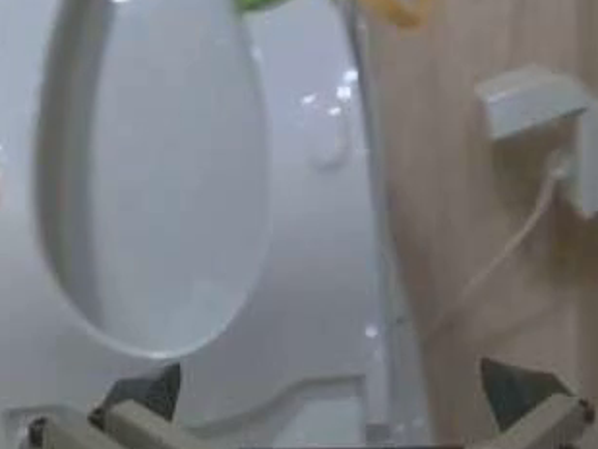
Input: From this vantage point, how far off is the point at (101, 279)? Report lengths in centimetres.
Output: 59.3 centimetres
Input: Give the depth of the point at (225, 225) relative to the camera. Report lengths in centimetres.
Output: 59.1 centimetres
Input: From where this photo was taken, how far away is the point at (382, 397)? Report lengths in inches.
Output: 21.5 inches
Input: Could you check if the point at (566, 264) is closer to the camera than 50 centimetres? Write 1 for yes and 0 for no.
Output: 0
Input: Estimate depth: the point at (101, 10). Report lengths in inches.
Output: 22.6 inches
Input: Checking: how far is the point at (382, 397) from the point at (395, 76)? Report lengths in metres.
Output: 0.415 metres
